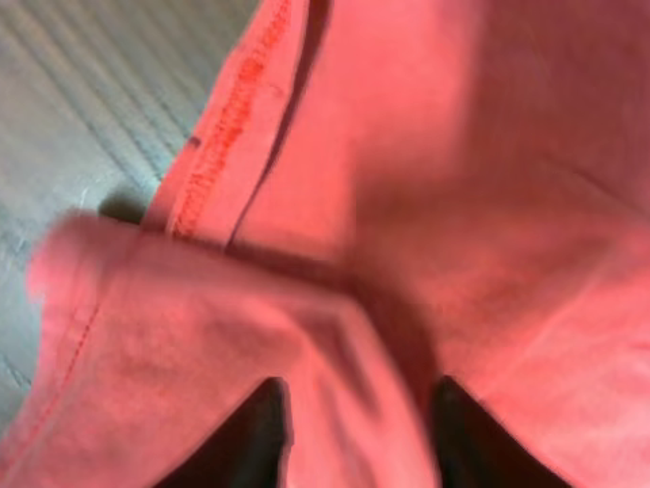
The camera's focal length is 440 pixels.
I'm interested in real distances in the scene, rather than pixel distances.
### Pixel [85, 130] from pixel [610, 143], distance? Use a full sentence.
distance from pixel [85, 130] to pixel [610, 143] is roughly 16.7 cm

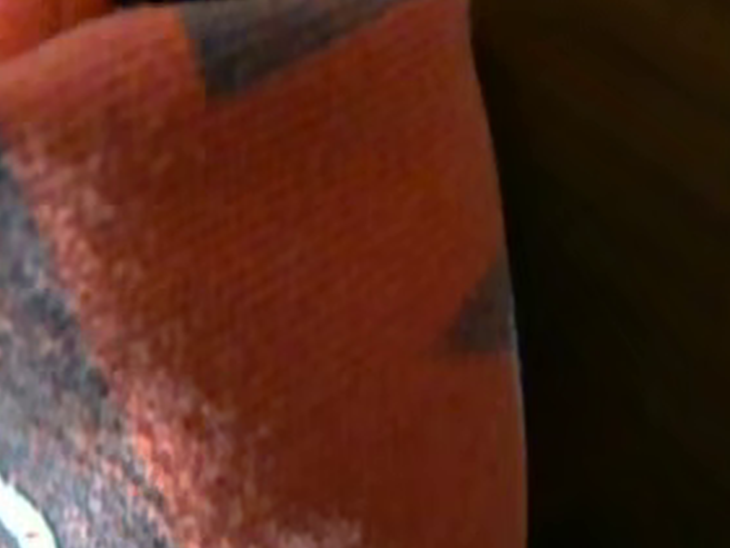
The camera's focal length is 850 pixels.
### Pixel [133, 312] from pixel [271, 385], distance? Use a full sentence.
distance from pixel [133, 312] to pixel [271, 385] is roughly 1.2 cm

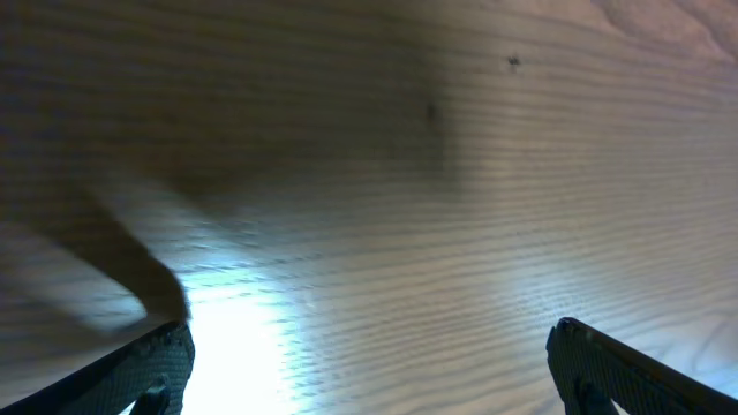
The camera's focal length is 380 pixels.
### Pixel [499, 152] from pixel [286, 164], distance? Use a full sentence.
distance from pixel [499, 152] to pixel [286, 164] is roughly 8.0 cm

